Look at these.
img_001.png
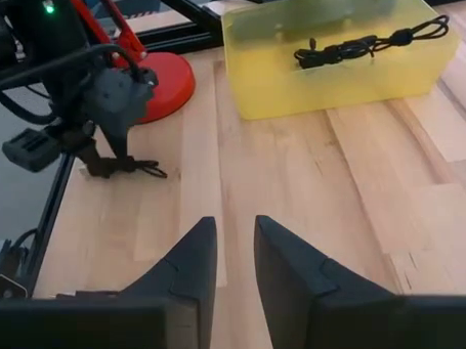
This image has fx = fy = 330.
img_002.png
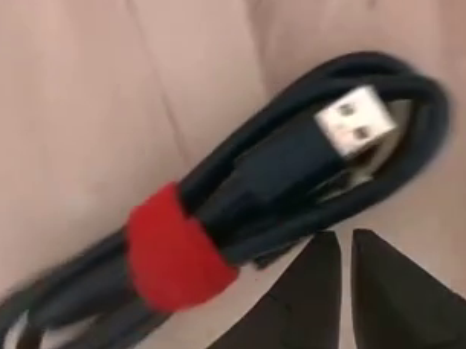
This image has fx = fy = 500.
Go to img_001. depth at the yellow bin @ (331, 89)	40.1 centimetres
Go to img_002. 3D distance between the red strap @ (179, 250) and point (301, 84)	4.7 centimetres
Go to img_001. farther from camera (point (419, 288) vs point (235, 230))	point (235, 230)
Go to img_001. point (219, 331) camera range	27.4 centimetres
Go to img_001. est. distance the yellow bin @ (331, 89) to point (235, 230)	20.4 centimetres
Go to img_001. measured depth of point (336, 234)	31.6 centimetres
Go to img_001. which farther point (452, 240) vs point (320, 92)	point (320, 92)
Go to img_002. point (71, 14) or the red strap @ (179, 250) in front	the red strap @ (179, 250)
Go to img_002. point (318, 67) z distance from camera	11.5 centimetres
